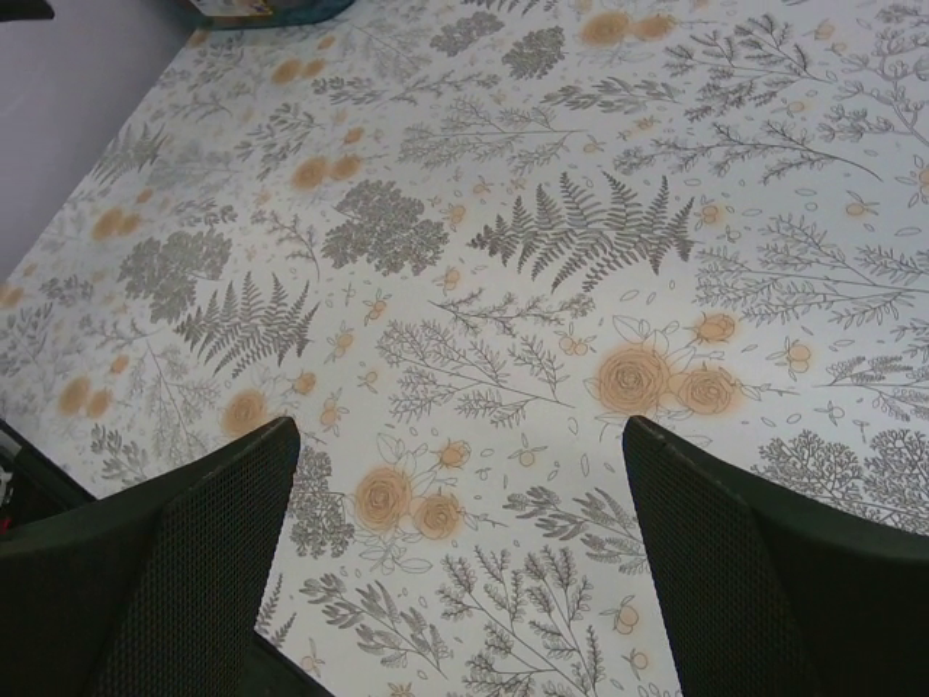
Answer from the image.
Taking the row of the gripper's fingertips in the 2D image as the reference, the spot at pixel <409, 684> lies below it.
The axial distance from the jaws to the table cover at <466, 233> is 10.5in.
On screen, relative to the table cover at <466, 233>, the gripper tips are lower.
